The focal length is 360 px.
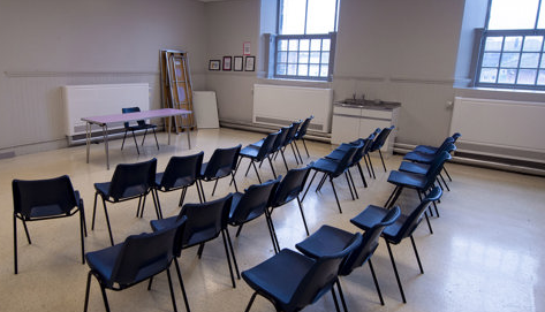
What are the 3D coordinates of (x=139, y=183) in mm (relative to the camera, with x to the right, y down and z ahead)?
(-1169, 240, 3081)

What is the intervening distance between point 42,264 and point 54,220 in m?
0.79

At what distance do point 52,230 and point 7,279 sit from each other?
0.74 metres

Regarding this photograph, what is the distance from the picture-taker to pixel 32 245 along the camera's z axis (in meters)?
2.87

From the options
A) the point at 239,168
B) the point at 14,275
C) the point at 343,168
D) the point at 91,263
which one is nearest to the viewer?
the point at 91,263

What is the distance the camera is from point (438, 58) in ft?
20.3

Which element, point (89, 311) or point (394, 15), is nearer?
point (89, 311)

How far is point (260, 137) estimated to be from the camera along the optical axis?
7765 millimetres

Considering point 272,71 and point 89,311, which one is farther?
point 272,71

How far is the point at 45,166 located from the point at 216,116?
4.28 metres

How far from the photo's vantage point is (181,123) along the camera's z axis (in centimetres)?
801

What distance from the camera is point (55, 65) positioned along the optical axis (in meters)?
5.81

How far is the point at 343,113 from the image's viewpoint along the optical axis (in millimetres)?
6845

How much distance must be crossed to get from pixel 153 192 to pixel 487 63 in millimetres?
5932

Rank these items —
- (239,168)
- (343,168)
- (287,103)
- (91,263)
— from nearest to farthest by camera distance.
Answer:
(91,263) < (343,168) < (239,168) < (287,103)

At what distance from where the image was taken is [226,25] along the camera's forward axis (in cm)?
835

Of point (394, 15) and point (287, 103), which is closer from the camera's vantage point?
point (394, 15)

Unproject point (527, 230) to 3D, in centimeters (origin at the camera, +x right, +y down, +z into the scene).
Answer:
(250, 73, 376)

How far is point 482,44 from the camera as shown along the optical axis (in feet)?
20.7

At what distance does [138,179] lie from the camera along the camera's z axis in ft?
10.0

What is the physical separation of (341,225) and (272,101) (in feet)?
15.4

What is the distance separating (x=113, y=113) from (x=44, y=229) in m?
3.92

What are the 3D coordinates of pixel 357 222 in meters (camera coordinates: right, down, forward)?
(0.63, 0.50, 2.77)
